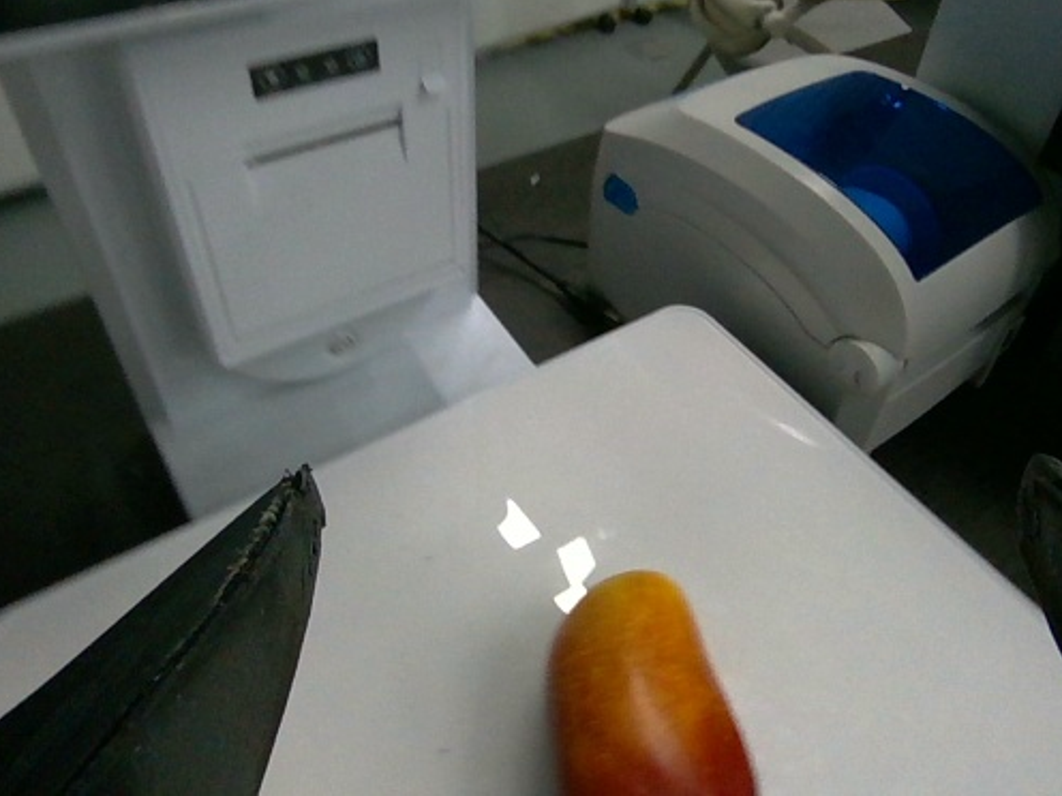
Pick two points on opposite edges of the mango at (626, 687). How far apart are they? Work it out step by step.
Actual size ≈ 5.4 cm
Endpoints: (551, 692), (718, 681)
Apparent size = √((718 - 551)² + (692 - 681)²) = 167 px
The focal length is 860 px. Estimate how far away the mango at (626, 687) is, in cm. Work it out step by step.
Depth = focal length · actual size / apparent size = 860 · 5.4 / 167 = 27.8 cm
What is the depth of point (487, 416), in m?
0.418
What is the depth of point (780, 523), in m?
0.384
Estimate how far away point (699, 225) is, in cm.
47.5
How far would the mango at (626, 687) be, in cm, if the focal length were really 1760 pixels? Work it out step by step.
Depth = focal length · actual size / apparent size = 1760 · 5.4 / 167 = 56.9 cm
